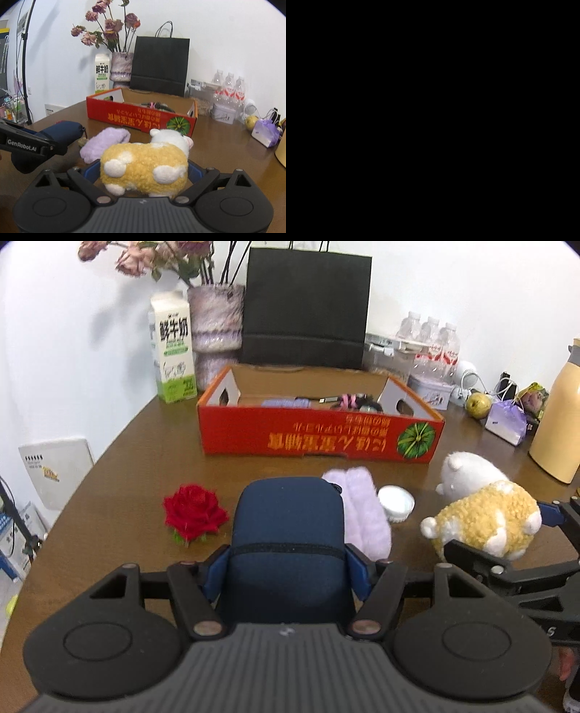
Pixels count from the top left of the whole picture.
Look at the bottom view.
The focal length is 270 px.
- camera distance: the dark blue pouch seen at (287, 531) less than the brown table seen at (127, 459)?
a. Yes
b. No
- a. Yes
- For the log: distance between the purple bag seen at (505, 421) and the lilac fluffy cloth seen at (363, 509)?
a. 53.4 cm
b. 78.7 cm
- a. 53.4 cm
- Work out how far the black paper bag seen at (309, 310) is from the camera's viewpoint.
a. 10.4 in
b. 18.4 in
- b. 18.4 in
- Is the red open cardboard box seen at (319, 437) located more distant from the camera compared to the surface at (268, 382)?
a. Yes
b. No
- b. No
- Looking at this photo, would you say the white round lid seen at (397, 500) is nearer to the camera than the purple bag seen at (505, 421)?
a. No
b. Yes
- b. Yes
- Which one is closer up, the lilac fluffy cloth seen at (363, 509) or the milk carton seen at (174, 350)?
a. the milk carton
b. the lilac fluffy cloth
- b. the lilac fluffy cloth
